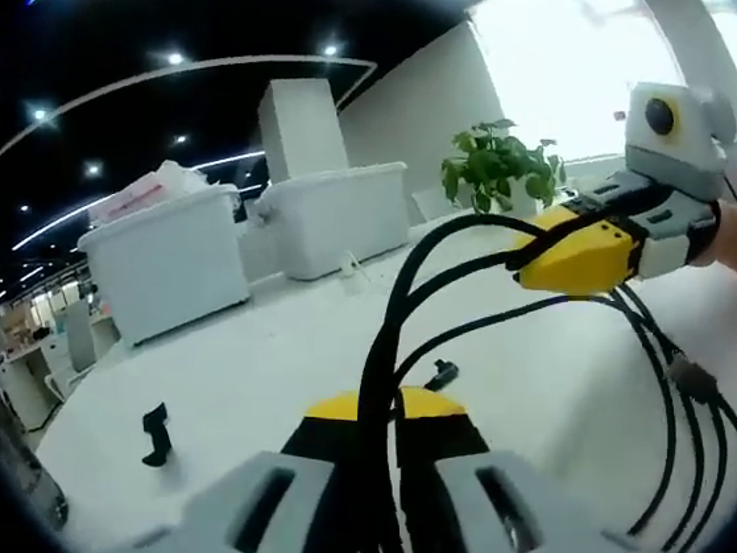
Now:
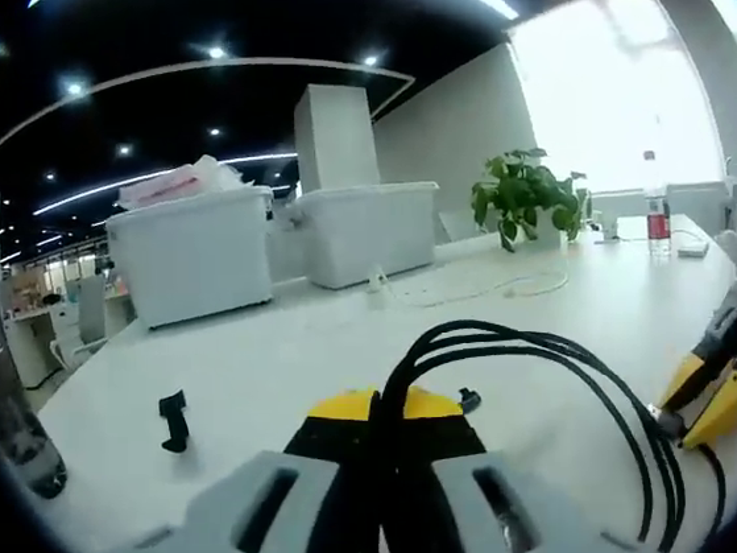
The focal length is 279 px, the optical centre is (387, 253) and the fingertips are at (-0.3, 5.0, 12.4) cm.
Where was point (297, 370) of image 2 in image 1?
[273, 368]
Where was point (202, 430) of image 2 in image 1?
[183, 443]
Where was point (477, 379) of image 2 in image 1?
[456, 355]
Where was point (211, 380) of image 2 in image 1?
[193, 391]
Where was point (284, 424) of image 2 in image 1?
[261, 427]
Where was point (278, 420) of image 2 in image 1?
[256, 423]
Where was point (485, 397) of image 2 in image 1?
[462, 367]
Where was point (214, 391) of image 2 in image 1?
[196, 402]
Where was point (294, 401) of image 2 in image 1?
[275, 405]
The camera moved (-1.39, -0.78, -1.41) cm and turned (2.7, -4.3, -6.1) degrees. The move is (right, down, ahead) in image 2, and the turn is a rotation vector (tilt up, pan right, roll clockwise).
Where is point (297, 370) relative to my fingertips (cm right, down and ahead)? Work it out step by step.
Match in image 1: (273, 368)
Lens distortion: too large to triangulate
Estimated depth ≈ 28.2 cm
Right of the camera ≈ -10.1 cm
Down from the camera ≈ 13.1 cm
From the fingertips = (right, down, depth) - fingertips = (-10.1, 13.1, 28.2) - (-0.3, 5.0, 12.4) = (-9.8, 8.1, 15.8) cm
Would the fingertips close on that exact spot? no
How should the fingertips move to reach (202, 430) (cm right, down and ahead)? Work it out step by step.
Match in image 1: (183, 443)
Lens distortion: too large to triangulate
Estimated depth ≈ 16.4 cm
Right of the camera ≈ -16.1 cm
Down from the camera ≈ 15.4 cm
From the fingertips = (right, down, depth) - fingertips = (-16.1, 15.4, 16.4) - (-0.3, 5.0, 12.4) = (-15.8, 10.4, 4.0) cm
Would the fingertips close on that exact spot? no
